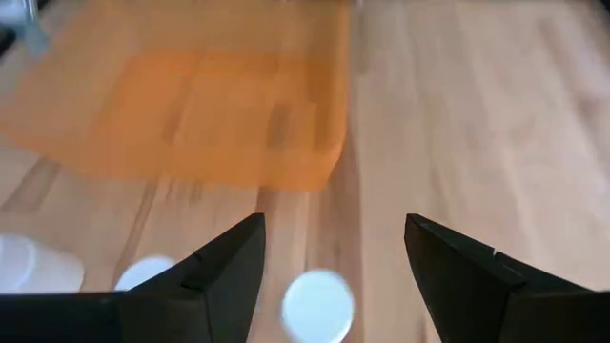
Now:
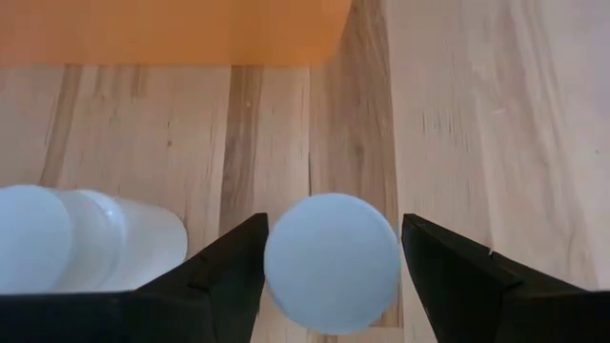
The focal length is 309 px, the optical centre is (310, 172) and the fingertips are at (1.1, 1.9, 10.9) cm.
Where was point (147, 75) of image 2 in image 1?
[202, 188]
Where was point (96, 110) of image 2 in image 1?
[165, 212]
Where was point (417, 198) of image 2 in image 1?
[376, 287]
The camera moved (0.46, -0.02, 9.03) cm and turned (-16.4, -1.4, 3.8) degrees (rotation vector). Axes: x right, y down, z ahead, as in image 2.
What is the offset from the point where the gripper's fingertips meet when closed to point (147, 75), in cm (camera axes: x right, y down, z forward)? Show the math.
In image 1: (202, 188)
Lens distortion: small
With the camera's turn undone = (202, 188) rotated by (16.4, 1.4, -3.8) degrees = (206, 106)
Parallax in x = 206 - 147 = 59 px
Pixels from centre = 206 - 310 = -104 px
Depth = (focal length · move right - pixels from centre · move ahead) / parallax = (309 · 0.46 - (-104) · 9.03) / 59 = (142.14 - (-939.12)) / 59 = 1081.26 / 59 = 18.3 cm
Right of the camera ≈ -9.8 cm
Down from the camera ≈ -5.8 cm
From the fingertips = (right, down, depth) - fingertips = (-9.8, -5.8, 18.3) - (1.1, 1.9, 10.9) = (-10.9, -7.7, 7.4) cm
Is that point where the fingertips would close? no
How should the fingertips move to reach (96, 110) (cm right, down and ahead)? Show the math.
In image 1: (165, 212)
Lens distortion: small
With the camera's turn undone = (165, 212) rotated by (16.4, 1.4, -3.8) degrees = (174, 132)
Parallax in x = 174 - 96 = 78 px
Pixels from centre = 174 - 310 = -136 px
Depth = (focal length · move right - pixels from centre · move ahead) / parallax = (309 · 0.46 - (-136) · 9.03) / 78 = (142.14 - (-1228.08)) / 78 = 1370.22 / 78 = 17.6 cm
Right of the camera ≈ -12.4 cm
Down from the camera ≈ -3.6 cm
From the fingertips = (right, down, depth) - fingertips = (-12.4, -3.6, 17.6) - (1.1, 1.9, 10.9) = (-13.5, -5.5, 6.7) cm
Is that point where the fingertips would close? no
